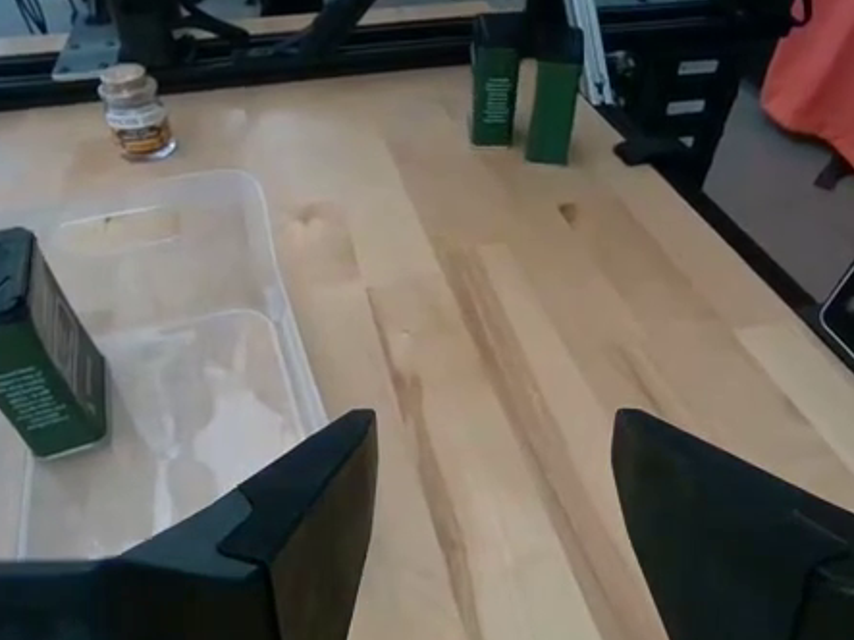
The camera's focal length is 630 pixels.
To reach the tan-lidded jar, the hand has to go left.
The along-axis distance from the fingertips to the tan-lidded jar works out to 37.7 cm.
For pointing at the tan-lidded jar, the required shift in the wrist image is up.
